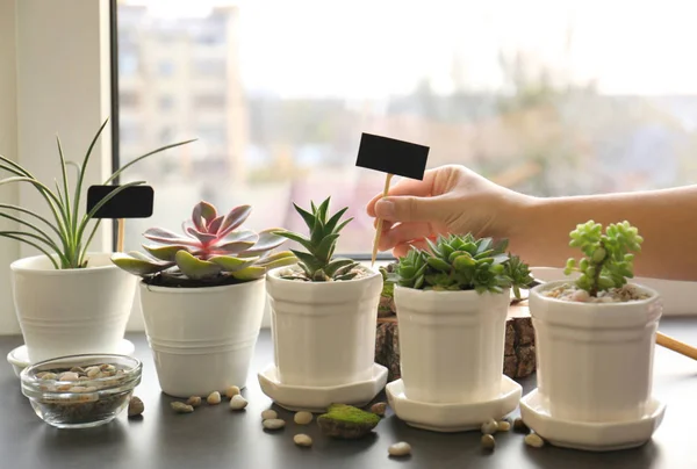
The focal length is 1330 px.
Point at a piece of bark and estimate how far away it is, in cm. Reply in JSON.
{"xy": [511, 348], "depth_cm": 103.8}
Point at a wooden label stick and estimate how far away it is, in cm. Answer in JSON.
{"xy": [390, 165], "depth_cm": 103.0}
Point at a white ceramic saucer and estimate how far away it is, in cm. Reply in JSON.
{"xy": [590, 431], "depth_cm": 86.7}
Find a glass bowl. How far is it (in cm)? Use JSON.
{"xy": [80, 388], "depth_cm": 92.0}
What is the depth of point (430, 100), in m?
1.382
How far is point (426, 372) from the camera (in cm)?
91.5
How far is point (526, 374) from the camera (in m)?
1.054
